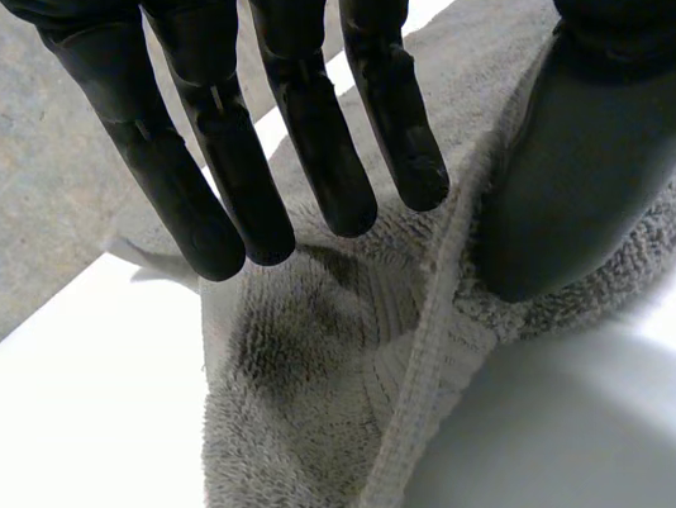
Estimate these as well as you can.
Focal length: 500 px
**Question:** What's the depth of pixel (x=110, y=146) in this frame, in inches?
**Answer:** I'd say 23.5 in.

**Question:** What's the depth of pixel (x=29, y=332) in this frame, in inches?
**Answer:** I'd say 21.9 in.

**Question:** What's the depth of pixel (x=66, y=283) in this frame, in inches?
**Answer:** I'd say 23.9 in.

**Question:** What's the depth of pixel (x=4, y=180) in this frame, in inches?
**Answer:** I'd say 22.1 in.

